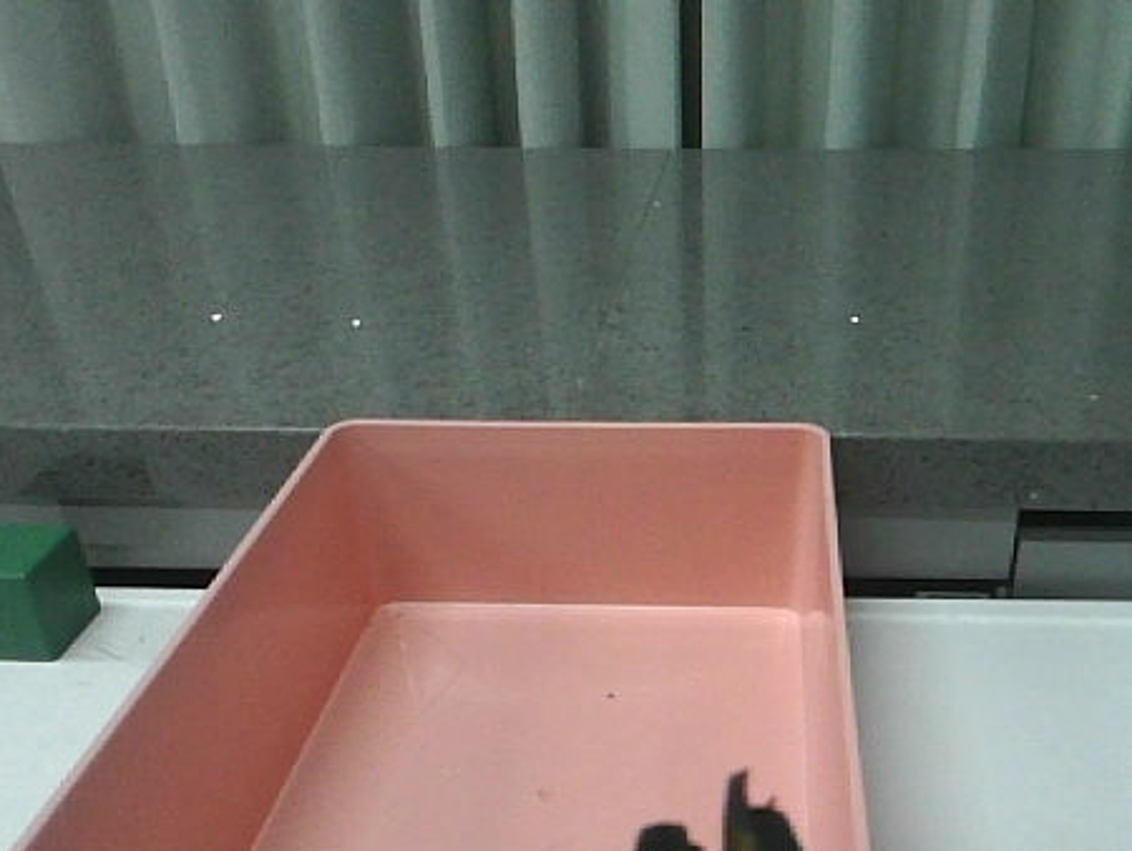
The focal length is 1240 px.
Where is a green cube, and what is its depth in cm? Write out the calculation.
Location: (16, 597)
Opposite edges: (13, 524), (13, 658)
Size in the image = 658 - 524 = 134 px
Actual size ≈ 6.5 cm
Distance from the camera = focal length * actual size / size in the image = 1240 * 6.5 / 134 = 60.1 cm
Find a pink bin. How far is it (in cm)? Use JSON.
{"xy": [491, 648], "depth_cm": 60.5}
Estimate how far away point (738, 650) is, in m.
0.60
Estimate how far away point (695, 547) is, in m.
0.62
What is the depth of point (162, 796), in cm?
42.4
